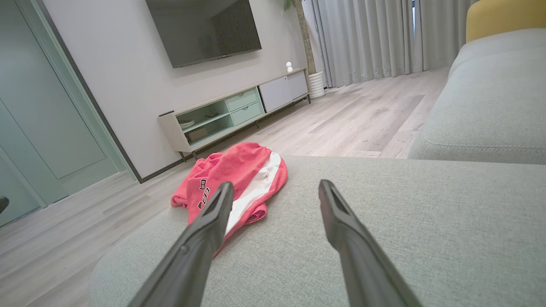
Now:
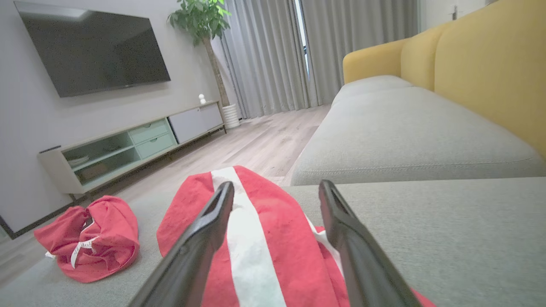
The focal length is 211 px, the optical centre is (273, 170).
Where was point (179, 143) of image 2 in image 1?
[266, 112]
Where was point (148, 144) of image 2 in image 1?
[240, 112]
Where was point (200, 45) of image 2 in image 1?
[291, 8]
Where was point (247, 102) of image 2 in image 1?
[334, 69]
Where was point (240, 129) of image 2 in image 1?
[325, 99]
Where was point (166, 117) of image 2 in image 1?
[256, 85]
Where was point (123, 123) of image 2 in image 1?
[221, 91]
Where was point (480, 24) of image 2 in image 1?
out of view
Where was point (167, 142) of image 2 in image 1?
[256, 110]
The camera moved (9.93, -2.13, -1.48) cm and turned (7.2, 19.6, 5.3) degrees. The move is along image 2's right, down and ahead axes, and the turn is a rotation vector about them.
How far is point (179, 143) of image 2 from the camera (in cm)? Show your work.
Match in image 1: (266, 112)
Lens distortion: small
Corrected for the turn = (266, 112) rotated by (-7.2, -19.6, -5.3) degrees = (187, 141)
Parallax in x = 187 - 179 = 8 px, too small to triangulate
Depth by eye: about 232.4 cm
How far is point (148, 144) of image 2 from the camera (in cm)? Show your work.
Match in image 1: (240, 112)
Lens distortion: small
Corrected for the turn = (240, 112) rotated by (-7.2, -19.6, -5.3) degrees = (156, 142)
Parallax in x = 156 - 148 = 8 px, too small to triangulate
Depth by eye: about 203.3 cm
